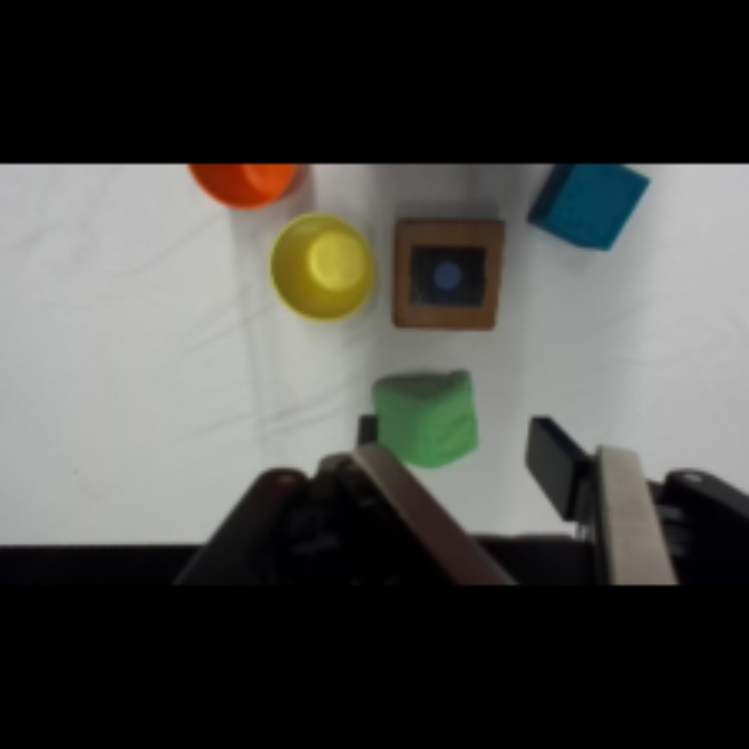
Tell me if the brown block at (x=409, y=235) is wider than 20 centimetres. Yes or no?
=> No
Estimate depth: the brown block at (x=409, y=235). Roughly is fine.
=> The brown block at (x=409, y=235) sits about 32 centimetres away.
